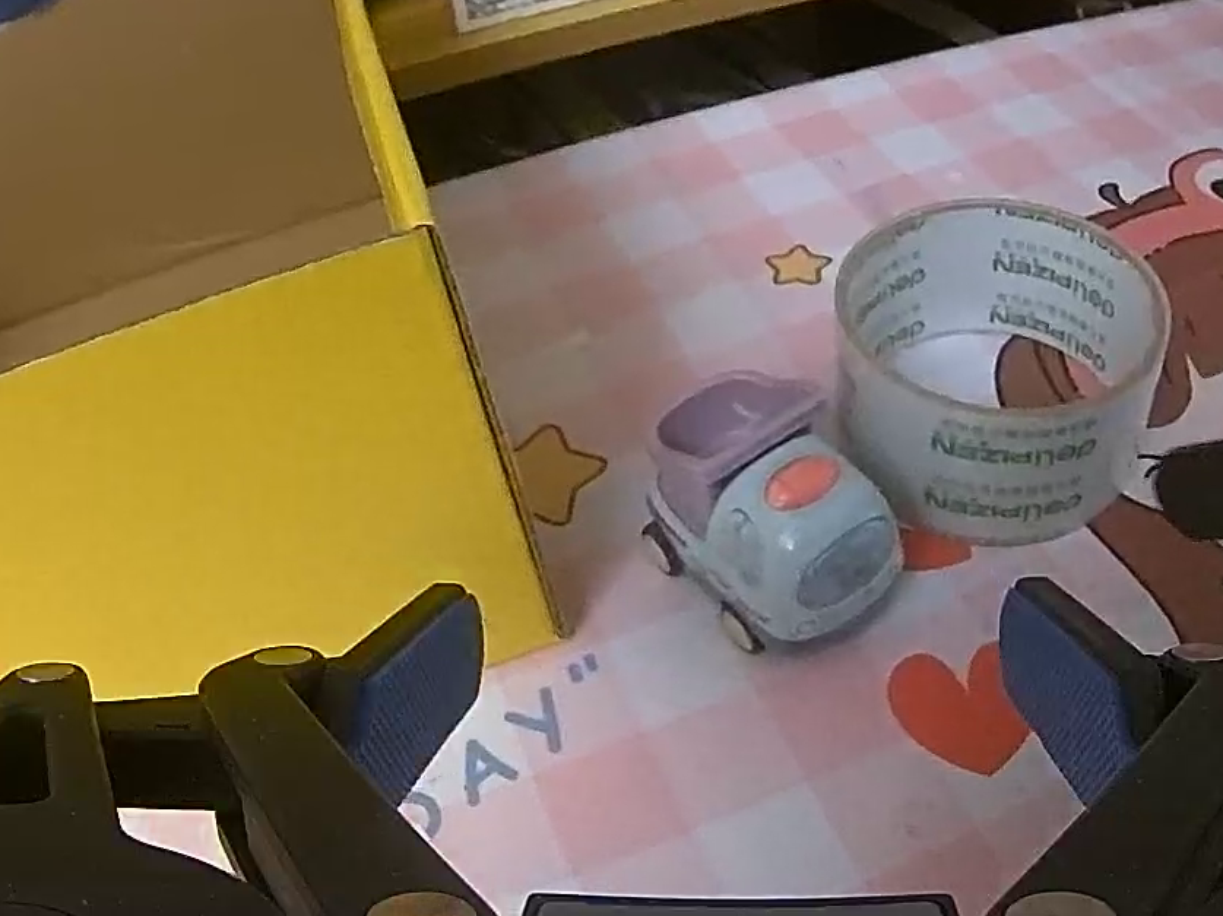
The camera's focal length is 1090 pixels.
Which side of the image, right or left, is nearer to the tape?
A: right B: left
A
If you counted objects on each side of the photo's vertical midline, which side's count, right or left, would include the tape?
A: right B: left
A
